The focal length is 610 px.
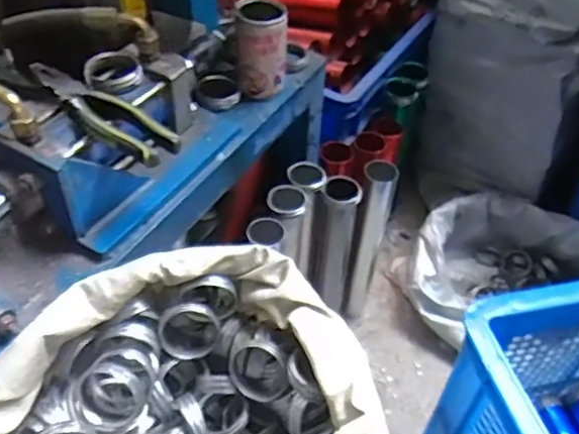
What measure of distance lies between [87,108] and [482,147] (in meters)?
0.835

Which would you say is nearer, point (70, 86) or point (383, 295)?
point (70, 86)

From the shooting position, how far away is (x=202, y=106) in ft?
2.508

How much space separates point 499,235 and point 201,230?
0.585 meters

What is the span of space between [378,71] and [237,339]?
0.614 meters

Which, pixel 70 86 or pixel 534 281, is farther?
pixel 534 281

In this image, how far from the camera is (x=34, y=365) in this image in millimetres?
512

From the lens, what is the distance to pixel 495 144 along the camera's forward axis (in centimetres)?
118.6

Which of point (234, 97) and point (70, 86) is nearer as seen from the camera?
point (70, 86)

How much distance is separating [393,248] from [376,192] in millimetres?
308

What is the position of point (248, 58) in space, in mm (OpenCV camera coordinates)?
(-51, -197, 768)

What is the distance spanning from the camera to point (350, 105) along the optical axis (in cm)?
101.8

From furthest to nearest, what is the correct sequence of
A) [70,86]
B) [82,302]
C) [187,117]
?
[187,117]
[70,86]
[82,302]

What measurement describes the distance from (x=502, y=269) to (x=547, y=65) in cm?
39.6

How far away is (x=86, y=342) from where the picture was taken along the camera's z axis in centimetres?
57.1

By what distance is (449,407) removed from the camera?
69.9 cm

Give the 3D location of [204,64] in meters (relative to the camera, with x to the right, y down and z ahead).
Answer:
(-0.103, -0.186, 0.755)

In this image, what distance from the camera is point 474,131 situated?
3.941 feet

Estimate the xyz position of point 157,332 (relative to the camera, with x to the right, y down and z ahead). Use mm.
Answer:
(-125, 110, 583)

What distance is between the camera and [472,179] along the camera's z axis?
128.0 centimetres

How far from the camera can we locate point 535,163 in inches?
45.18

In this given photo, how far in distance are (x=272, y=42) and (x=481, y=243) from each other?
27.41 inches

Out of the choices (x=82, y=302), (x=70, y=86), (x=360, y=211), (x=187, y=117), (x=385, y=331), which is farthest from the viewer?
(x=385, y=331)
